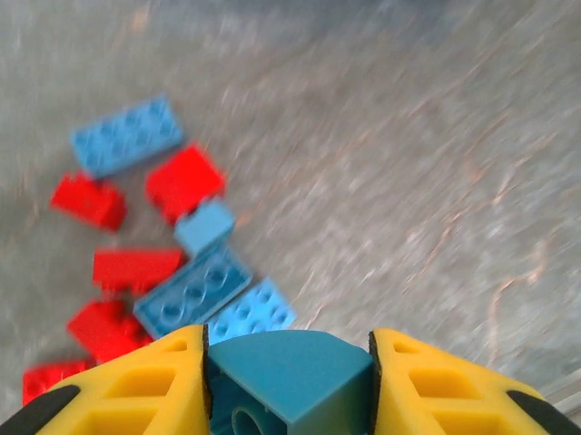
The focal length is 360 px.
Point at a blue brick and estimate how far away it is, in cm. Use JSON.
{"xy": [107, 145], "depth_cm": 22.3}
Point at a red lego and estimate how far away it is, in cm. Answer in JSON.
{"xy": [186, 180], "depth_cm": 21.6}
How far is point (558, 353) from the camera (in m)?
0.271
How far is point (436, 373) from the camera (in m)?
0.070
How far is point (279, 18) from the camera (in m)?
0.283
